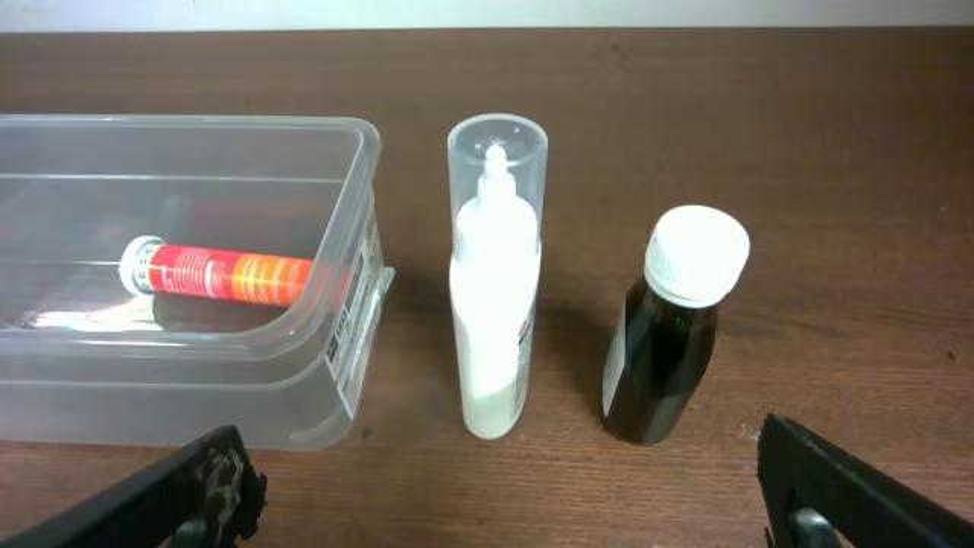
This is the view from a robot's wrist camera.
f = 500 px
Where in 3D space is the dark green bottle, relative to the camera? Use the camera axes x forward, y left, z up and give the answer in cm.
[15.4, -6.7, 0.7]
